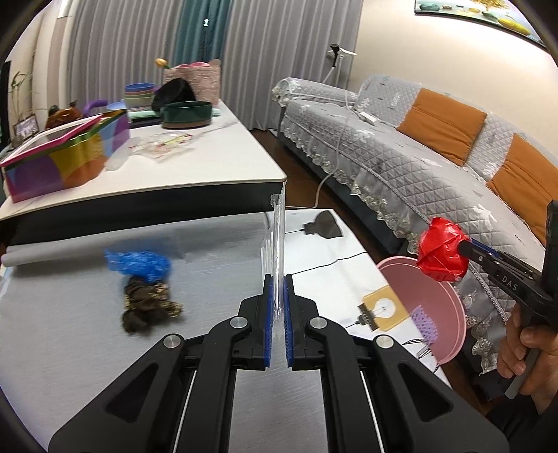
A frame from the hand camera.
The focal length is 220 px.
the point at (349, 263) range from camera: 11.9 inches
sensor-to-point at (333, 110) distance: 46.0 inches
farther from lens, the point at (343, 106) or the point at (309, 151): the point at (343, 106)
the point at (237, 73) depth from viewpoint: 62.5 inches
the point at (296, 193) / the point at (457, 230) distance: 36.5 inches
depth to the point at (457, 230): 7.9 inches
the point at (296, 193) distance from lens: 43.3 inches
